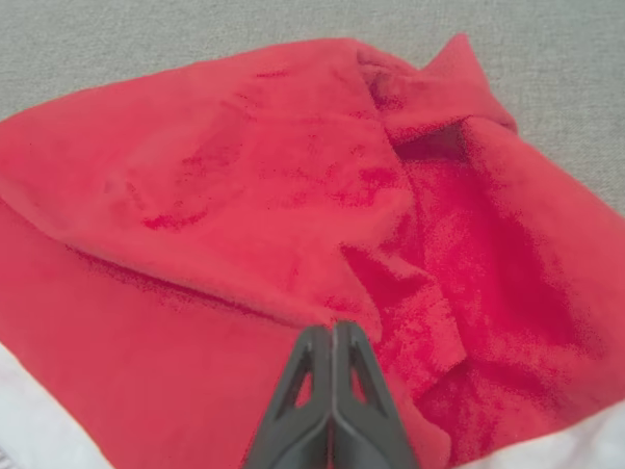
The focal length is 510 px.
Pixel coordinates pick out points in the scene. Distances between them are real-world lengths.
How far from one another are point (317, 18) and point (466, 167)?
0.12m

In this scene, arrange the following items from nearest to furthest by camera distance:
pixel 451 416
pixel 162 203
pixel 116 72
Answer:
1. pixel 451 416
2. pixel 162 203
3. pixel 116 72

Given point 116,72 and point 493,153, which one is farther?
point 116,72

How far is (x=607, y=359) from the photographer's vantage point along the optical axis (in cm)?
11.0

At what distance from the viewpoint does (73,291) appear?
5.98 inches

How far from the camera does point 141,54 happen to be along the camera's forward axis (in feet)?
0.86

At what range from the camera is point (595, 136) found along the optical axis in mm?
170

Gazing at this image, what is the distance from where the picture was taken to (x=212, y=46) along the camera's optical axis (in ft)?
0.82

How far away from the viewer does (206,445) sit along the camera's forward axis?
126 millimetres

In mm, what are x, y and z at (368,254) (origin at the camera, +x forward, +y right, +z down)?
(134, 14, 5)

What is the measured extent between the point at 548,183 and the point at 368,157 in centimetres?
4.9

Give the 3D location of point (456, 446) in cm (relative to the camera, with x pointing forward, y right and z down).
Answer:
(12.3, 3.5, 5.2)

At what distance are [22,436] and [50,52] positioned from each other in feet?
0.76

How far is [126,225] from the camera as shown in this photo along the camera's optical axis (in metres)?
0.15

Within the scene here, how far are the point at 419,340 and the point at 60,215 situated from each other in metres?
0.12

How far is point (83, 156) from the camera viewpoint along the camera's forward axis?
170 mm

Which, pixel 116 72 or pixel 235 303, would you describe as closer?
pixel 235 303

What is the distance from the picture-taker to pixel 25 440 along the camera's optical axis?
13.6 centimetres

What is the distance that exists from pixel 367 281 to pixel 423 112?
0.177ft

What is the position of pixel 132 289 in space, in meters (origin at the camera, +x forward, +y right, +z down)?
(0.150, -0.053, 0.016)

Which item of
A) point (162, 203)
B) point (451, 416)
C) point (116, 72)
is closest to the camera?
point (451, 416)

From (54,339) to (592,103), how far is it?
0.620 ft
